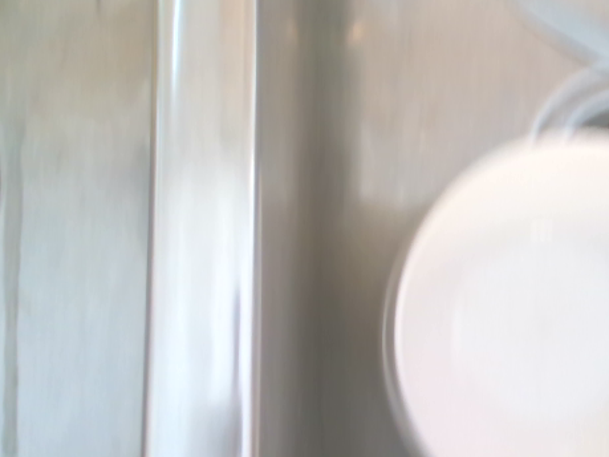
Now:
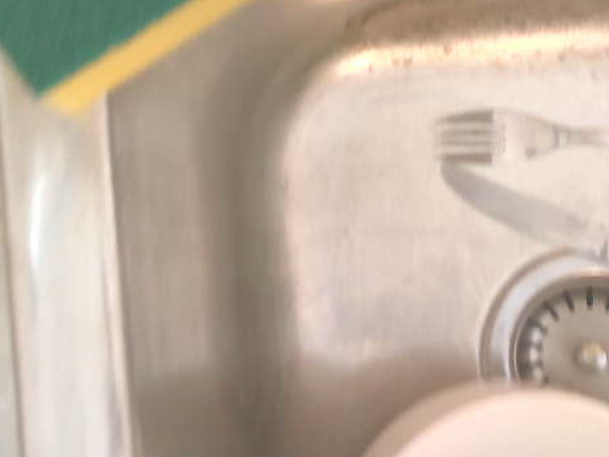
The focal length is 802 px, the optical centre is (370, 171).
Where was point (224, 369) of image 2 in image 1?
[283, 158]
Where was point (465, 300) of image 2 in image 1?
[517, 115]
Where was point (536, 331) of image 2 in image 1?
hidden
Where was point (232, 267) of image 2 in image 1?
[299, 63]
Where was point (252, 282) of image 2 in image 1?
[317, 78]
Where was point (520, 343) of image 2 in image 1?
hidden
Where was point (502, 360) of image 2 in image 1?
hidden
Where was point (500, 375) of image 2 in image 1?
hidden
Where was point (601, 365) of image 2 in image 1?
out of view
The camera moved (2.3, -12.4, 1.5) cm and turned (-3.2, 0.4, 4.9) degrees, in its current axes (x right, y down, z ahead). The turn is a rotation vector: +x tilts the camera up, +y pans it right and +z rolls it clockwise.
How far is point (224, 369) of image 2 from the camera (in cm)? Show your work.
In image 1: (283, 158)
Lens distortion: small
Corrected for the turn = (283, 158) rotated by (3.2, -0.4, -4.9) degrees = (274, 121)
Shift in y = 121 − 369 = -248 px
Pixels from centre = 121 − 171 = -50 px
Depth = (focal length × move down − pixels from centre × move ahead) ÷ shift = (802 × (-12.4) − (-50) × 1.5) ÷ (-248) = (-9944.8 − (-75)) ÷ (-248) = -9869.8 ÷ (-248) = 39.8 cm
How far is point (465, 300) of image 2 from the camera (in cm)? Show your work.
In image 1: (517, 115)
Lens distortion: small
Corrected for the turn = (517, 115) rotated by (3.2, -0.4, -4.9) degrees = (505, 58)
Shift in y = 58 − 300 = -242 px
Pixels from centre = 58 − 171 = -113 px
Depth = (focal length × move down − pixels from centre × move ahead) ÷ shift = (802 × (-12.4) − (-113) × 1.5) ÷ (-242) = (-9944.8 − (-169.5)) ÷ (-242) = -9775.3 ÷ (-242) = 40.4 cm
